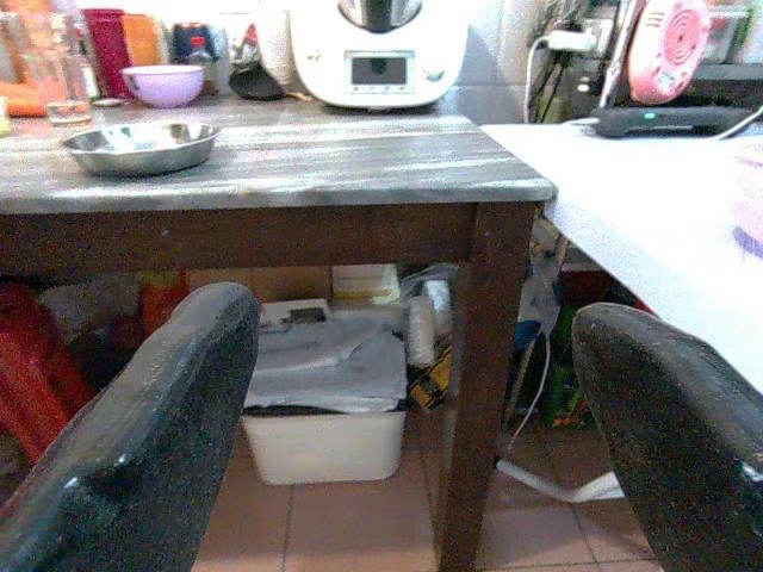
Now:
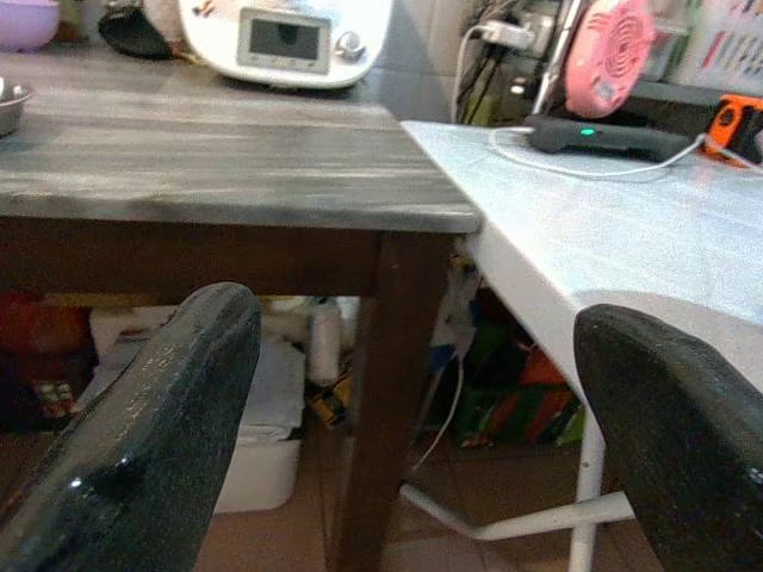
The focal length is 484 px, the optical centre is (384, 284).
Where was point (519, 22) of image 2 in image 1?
[581, 28]
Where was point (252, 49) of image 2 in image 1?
[354, 81]
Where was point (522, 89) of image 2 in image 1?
[588, 87]
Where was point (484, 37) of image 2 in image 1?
[549, 46]
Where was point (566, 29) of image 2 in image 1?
[625, 28]
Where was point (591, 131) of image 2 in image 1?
[654, 115]
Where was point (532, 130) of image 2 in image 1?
[597, 120]
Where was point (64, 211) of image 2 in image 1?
[257, 202]
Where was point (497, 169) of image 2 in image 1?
[567, 154]
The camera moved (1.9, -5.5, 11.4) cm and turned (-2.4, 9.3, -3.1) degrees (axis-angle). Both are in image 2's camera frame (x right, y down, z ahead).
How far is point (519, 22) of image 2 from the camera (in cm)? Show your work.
In image 1: (581, 28)
Lens distortion: small
Corrected for the turn = (581, 28) rotated by (2.4, -9.3, 3.1) degrees = (511, 25)
Parallax in x = 511 - 519 = -8 px, too small to triangulate
Depth by eye ≈ 76.4 cm
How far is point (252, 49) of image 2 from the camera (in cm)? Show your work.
In image 1: (354, 81)
Lens distortion: small
Corrected for the turn = (354, 81) rotated by (2.4, -9.3, 3.1) degrees = (284, 48)
Parallax in x = 284 - 252 = 32 px
Pixels from centre = 284 - 384 = -100 px
Depth = (focal length × move right - pixels from centre × move ahead) / parallax = (484 × 1.9 - (-100) × 11.4) / 32 = (919.6 - (-1140)) / 32 = 2059.6 / 32 = 64.4 cm
